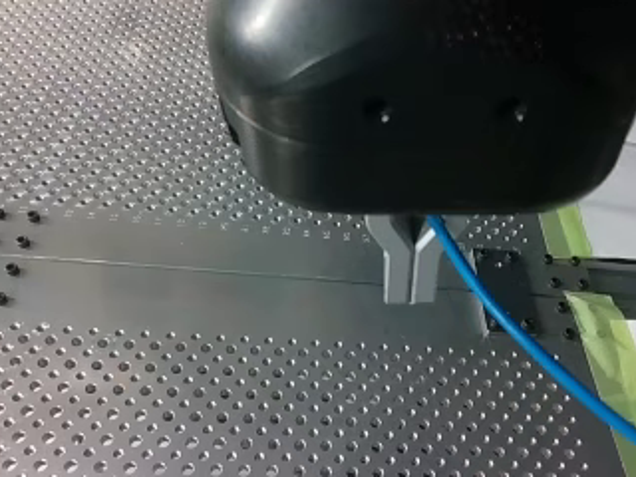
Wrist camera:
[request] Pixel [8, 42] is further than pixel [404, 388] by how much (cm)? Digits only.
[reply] 23.7
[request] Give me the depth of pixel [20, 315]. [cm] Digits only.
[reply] 51.0
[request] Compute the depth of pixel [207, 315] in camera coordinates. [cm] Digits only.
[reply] 52.7
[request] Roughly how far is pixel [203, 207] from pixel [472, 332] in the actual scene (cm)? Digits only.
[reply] 28.6
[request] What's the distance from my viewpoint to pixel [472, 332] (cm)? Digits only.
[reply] 54.3
